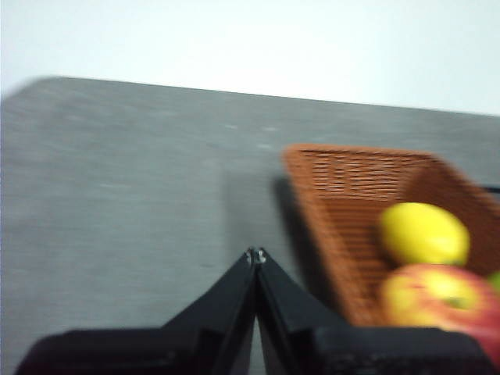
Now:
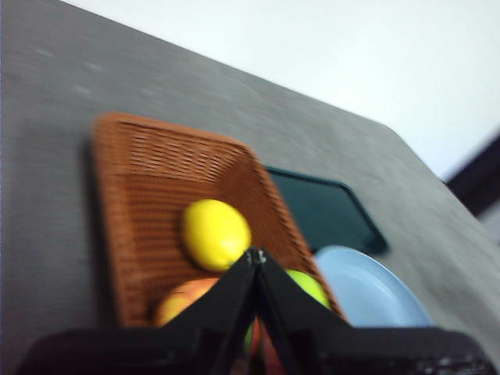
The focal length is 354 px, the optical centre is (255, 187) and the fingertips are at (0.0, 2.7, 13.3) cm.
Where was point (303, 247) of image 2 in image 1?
out of view
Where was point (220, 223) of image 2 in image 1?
[426, 221]
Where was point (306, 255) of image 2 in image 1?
out of view
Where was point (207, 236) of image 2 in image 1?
[413, 235]
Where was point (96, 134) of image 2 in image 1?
[283, 165]
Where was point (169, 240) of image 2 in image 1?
[370, 251]
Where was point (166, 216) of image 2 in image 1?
[361, 231]
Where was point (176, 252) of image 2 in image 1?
[379, 263]
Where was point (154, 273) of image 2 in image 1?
[366, 281]
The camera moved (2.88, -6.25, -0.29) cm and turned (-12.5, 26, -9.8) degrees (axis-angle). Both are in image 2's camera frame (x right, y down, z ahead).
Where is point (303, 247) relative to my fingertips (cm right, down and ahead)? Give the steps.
Same point in image 1: out of view, so can't triangulate
Depth by eye ~ 36.5 cm
Right of the camera = (x - centre x) * depth / focal length = (303 - 255) * 36.5 / 354 = 4.9 cm
Down from the camera = (y - centre y) * depth / focal length = (247 - 187) * 36.5 / 354 = 6.2 cm
Offset = (right, down, depth) - fingertips = (4.9, 6.2, 36.5) - (0.0, 2.7, 13.3) = (4.9, 3.5, 23.2) cm
Between the fingers? no
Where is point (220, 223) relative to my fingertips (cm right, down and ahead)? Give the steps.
Same point in image 1: (426, 221)
Lens distortion: small
Without the rotation = (426, 221) rotated by (12.5, -26, 9.8) degrees = (253, 156)
Disparity in y = 156 - 223 = -67 px
Pixels from centre = 156 - 187 = -31 px
Depth = (focal length * move down - pixels from centre * move ahead) / disparity = (354 * (-6.25) - (-31) * (-0.29)) / (-67) = (-2212.5 - 8.99) / (-67) = -2221.49 / (-67) = 33.2 cm
Right of the camera = (x - centre x) * depth / focal length = (220 - 255) * 33.2 / 354 = -3.3 cm
Down from the camera = (y - centre y) * depth / focal length = (223 - 187) * 33.2 / 354 = 3.4 cm
Offset = (right, down, depth) - fingertips = (-3.3, 3.4, 33.2) - (0.0, 2.7, 13.3) = (-3.3, 0.7, 19.9) cm
Between the fingers? no
